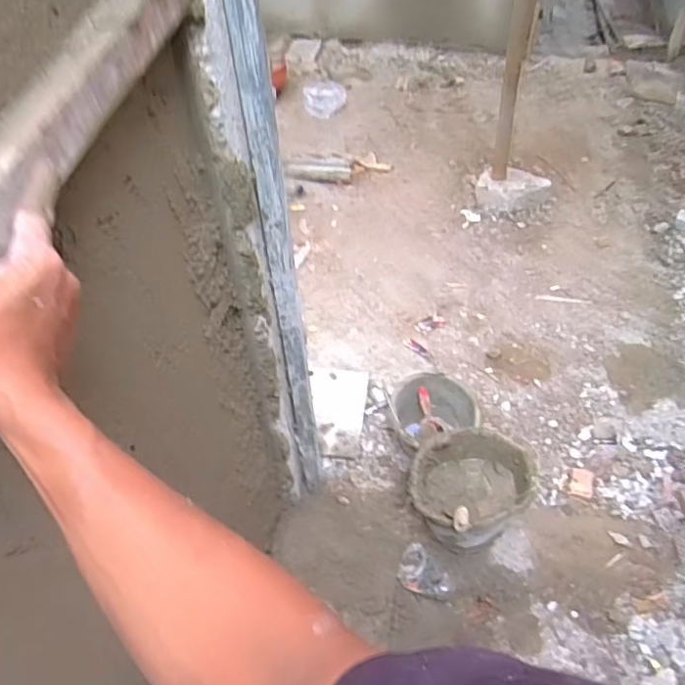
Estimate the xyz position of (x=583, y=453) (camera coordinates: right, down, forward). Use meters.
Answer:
(0.657, 0.303, 1.583)

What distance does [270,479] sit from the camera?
1265 mm

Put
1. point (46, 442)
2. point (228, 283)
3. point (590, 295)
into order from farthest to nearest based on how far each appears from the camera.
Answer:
point (590, 295)
point (228, 283)
point (46, 442)

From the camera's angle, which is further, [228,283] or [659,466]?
[659,466]

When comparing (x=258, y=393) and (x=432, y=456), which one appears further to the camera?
(x=432, y=456)

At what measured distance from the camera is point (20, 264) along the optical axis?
15.00 inches

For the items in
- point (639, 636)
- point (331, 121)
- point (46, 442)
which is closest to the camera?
point (46, 442)

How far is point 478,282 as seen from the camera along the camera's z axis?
204.0 centimetres

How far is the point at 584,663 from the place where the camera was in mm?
1272

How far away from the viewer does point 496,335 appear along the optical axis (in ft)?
6.239

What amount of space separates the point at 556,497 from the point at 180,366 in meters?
1.116

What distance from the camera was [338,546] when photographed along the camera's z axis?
1.470 meters

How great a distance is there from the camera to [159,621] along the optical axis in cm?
32.4

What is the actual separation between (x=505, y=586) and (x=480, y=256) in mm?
1149

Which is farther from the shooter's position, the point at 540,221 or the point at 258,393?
the point at 540,221

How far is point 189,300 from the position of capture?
78.0cm

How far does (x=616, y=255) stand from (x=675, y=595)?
1.210m

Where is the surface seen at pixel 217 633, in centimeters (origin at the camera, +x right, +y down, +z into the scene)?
(-6.7, 15.8, 32.1)

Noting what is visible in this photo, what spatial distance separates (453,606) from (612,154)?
6.645 feet

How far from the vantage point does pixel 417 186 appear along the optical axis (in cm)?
237.3

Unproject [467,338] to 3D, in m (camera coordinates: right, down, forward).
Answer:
(0.402, -0.014, 1.894)

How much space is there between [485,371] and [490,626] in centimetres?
74.2

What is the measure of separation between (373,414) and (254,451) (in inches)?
23.39
